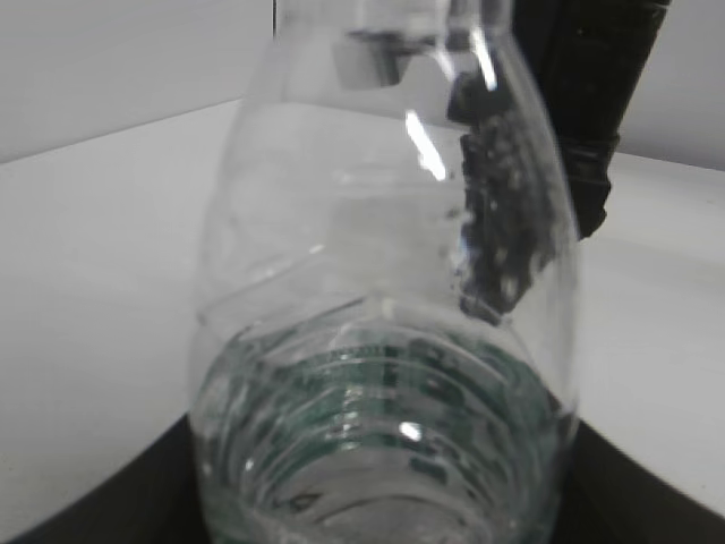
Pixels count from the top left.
**Say which is nearer to the lens: the surface at (138, 162) or the surface at (702, 418).**
surface at (702, 418)

**What's the range from the camera to the surface at (692, 337)? Use mm. Digits only.**
305

**Which is the closer of the two, the surface at (10, 181) or the surface at (128, 503)?**
surface at (128, 503)

**Estimate the camera's range to the surface at (696, 185). Use mm. Digits only.**
550

**From the camera, how far is the surface at (96, 226)? Use mm. Digits only.**
344

